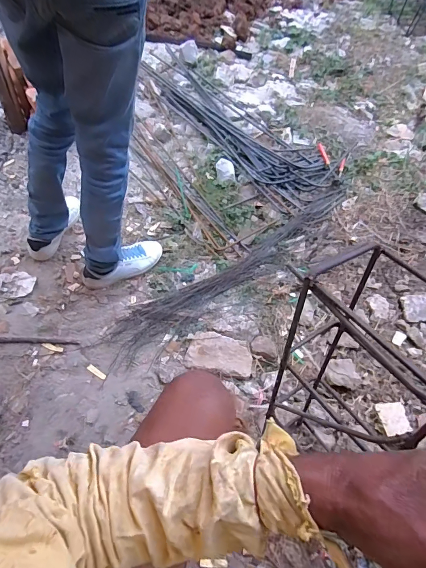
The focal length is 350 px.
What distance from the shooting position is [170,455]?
266mm

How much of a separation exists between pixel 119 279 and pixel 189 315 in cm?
24.3

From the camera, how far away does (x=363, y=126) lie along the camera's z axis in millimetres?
1571

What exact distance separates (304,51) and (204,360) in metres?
1.805

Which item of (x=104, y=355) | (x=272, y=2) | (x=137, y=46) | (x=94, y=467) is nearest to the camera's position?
(x=94, y=467)

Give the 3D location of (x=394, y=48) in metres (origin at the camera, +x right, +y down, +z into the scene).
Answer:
(0.954, -1.236, 1.861)

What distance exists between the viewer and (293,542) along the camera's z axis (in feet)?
2.489

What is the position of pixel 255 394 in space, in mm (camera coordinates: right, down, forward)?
(110, 286, 922)

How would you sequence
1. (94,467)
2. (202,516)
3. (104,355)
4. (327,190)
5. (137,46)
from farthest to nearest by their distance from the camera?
(327,190) → (104,355) → (137,46) → (94,467) → (202,516)

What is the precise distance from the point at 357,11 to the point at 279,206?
1.847m

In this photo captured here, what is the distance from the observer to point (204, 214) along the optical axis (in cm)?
126.6

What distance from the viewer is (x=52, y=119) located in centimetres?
82.6

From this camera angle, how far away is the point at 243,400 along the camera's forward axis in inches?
35.77

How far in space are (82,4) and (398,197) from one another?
47.98 inches

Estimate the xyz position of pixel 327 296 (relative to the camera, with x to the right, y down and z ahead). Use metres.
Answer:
(0.139, 0.015, 0.430)

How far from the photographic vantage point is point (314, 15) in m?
2.165

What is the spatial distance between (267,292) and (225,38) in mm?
1552

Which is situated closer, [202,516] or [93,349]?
[202,516]

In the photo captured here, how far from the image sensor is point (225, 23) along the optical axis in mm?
1993

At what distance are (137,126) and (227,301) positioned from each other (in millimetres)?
910

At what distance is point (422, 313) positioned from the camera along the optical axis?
1.060 m

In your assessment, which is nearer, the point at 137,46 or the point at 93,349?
the point at 137,46

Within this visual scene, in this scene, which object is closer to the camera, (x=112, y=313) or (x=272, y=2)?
(x=112, y=313)
